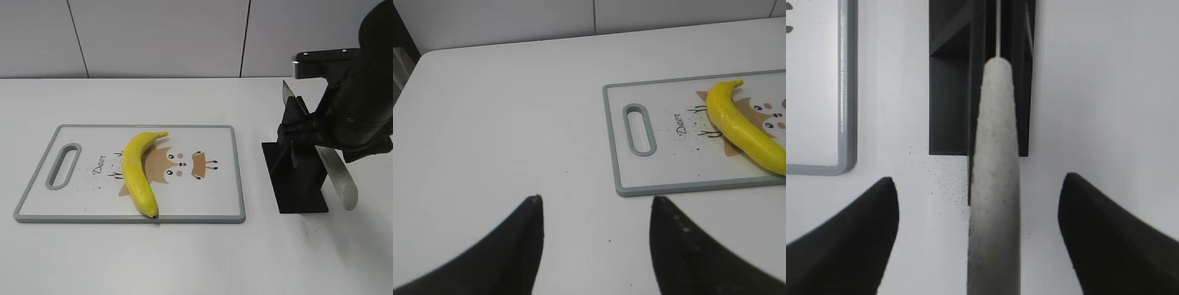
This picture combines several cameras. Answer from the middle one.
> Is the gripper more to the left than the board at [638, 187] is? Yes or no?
yes
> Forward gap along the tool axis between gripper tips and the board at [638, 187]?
25 centimetres from the fingertips.
